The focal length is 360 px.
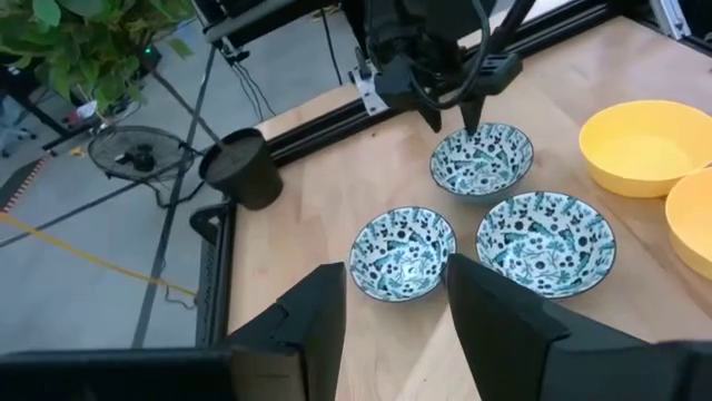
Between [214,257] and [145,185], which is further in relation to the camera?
[145,185]

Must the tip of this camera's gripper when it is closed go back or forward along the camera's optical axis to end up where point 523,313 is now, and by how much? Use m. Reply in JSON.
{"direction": "back", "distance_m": 0.042}

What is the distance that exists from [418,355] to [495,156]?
266 mm

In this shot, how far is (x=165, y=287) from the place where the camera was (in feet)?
6.125

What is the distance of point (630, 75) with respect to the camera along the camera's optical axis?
50.0cm

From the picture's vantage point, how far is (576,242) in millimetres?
362

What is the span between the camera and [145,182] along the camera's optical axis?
95.60 inches

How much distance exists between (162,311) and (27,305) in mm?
1178

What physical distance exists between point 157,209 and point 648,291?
2585mm

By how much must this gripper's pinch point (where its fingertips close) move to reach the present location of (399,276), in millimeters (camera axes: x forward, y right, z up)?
(314, 38, -66)

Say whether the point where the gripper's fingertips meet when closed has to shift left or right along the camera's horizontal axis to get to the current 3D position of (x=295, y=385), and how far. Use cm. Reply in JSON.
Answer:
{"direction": "left", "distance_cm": 2.0}

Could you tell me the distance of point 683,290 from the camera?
1.063 feet

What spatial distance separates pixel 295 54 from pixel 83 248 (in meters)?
2.088

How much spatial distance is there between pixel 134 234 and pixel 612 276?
2570 millimetres

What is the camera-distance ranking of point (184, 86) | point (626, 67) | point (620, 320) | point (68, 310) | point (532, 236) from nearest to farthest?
point (620, 320) → point (532, 236) → point (626, 67) → point (68, 310) → point (184, 86)

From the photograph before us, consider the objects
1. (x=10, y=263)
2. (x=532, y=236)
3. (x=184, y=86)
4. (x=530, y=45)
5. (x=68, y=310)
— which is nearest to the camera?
(x=532, y=236)

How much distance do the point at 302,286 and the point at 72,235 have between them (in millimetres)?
3209

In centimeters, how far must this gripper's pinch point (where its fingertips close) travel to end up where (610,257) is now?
29.1

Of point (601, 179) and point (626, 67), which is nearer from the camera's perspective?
point (601, 179)

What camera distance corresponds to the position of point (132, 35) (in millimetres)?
404

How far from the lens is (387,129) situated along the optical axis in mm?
622

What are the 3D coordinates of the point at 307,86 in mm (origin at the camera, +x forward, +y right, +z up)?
(2514, -359, 825)

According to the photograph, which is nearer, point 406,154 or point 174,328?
point 406,154

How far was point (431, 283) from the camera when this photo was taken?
393 millimetres

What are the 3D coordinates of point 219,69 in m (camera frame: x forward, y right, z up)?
(3.400, -1.321, 1.280)

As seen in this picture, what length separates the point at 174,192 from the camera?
2.429m

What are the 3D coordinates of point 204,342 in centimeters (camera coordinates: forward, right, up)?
(46.9, -20.3, -18.1)
